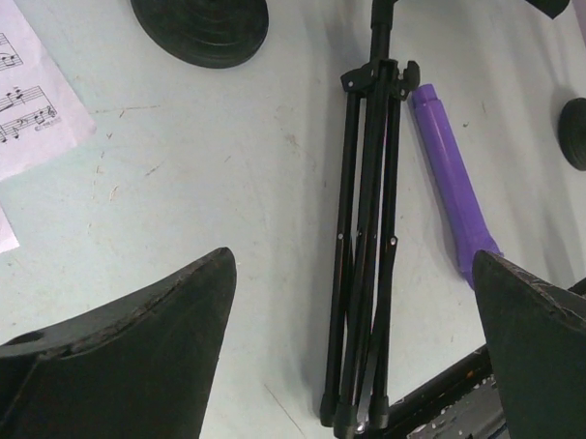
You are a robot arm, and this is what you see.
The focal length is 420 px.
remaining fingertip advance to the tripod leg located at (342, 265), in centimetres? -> 11.1
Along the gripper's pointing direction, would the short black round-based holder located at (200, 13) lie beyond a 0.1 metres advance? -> yes
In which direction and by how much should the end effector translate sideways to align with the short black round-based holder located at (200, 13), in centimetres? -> left 12.2
